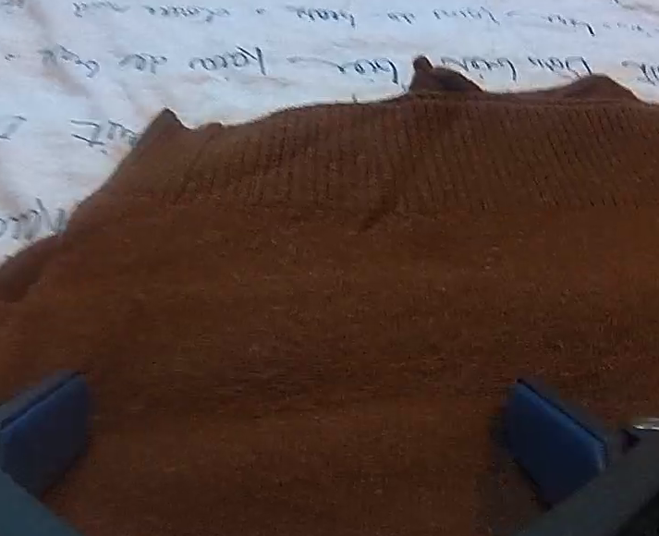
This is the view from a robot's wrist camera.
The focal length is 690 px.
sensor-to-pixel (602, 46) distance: 0.35 metres.
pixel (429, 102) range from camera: 0.26 metres.
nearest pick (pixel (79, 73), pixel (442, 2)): Pixel (79, 73).
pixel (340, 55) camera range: 0.33 metres.
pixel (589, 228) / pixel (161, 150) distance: 0.15 metres.
